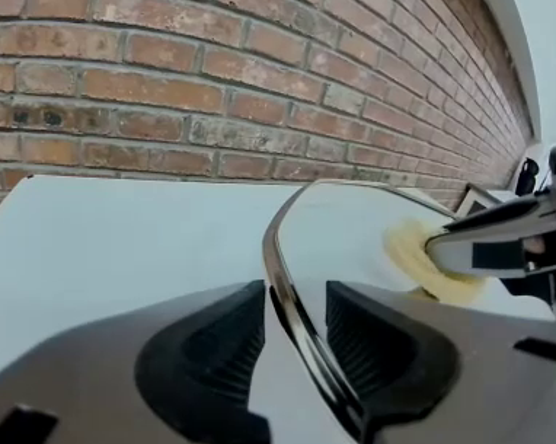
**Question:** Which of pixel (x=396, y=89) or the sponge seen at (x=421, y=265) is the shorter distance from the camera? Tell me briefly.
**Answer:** The sponge seen at (x=421, y=265), it seems.

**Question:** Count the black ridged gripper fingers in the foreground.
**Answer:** There are two black ridged gripper fingers.

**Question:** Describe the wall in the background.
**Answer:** It is a wall of reddish-brown bricks with pale mortar.

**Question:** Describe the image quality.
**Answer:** Bright, somewhat soft, with wide-angle distortion

